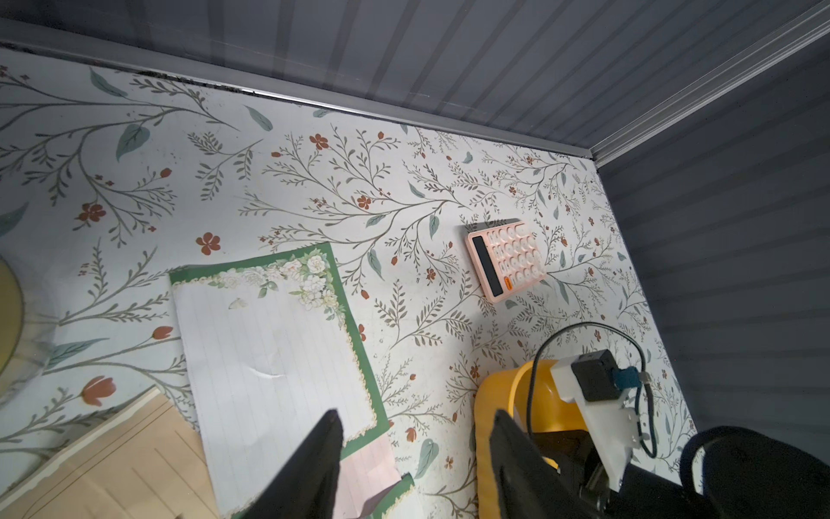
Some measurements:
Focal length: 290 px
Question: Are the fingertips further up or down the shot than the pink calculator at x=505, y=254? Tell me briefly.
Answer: The fingertips are further down in the shot.

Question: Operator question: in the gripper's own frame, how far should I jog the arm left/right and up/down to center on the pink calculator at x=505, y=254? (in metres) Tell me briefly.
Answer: It's 0.12 metres right and 0.08 metres down.

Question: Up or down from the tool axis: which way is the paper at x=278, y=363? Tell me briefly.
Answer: Move the gripper down.

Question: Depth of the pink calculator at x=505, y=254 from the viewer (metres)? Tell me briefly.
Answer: Estimated at 0.39 metres.

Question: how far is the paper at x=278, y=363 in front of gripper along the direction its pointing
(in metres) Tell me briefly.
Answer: That'd be 0.11 metres.

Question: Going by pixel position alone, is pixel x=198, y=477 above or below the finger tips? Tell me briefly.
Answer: In the frame, pixel x=198, y=477 is below the finger tips.

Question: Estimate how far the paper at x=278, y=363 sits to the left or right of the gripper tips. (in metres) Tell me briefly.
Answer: Approximately 0.11 metres left.

